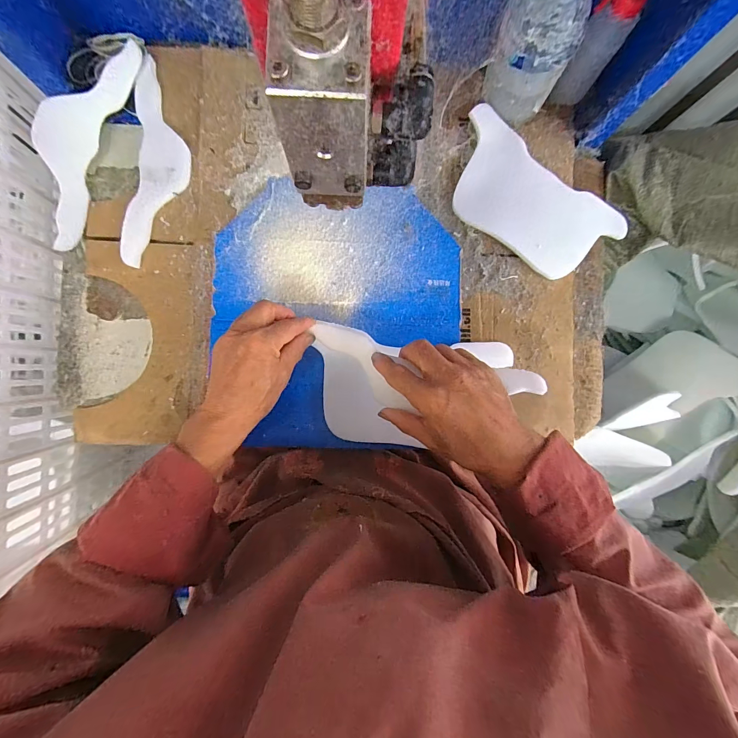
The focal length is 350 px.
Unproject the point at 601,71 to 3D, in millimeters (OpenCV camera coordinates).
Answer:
(279, -356, 420)

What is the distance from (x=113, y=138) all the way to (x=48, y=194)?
11.0 cm

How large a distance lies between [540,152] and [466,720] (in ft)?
1.837

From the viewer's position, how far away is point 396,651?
0.192 meters

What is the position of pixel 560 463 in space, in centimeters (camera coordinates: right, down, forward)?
(15.1, 7.4, 27.7)

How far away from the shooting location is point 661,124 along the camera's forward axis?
22.79 inches

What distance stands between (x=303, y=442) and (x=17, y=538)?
13.54 inches

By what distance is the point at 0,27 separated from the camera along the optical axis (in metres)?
0.331

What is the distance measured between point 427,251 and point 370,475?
0.285 metres

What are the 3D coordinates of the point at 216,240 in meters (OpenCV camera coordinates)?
(-0.183, -0.153, 0.419)

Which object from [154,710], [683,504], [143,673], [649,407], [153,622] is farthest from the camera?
[683,504]

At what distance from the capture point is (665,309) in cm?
63.4

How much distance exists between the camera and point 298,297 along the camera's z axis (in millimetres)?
422

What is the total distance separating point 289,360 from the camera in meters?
0.350

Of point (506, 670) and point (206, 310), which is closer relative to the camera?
point (506, 670)

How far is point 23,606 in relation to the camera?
24.8 cm

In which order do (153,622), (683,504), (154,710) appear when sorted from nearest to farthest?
(154,710)
(153,622)
(683,504)

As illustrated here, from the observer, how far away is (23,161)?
0.408 metres

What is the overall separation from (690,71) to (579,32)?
331 millimetres

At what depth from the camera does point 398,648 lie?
0.635ft

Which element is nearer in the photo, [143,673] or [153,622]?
[143,673]

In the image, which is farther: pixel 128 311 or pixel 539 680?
pixel 128 311

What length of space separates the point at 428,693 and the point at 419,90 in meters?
0.278
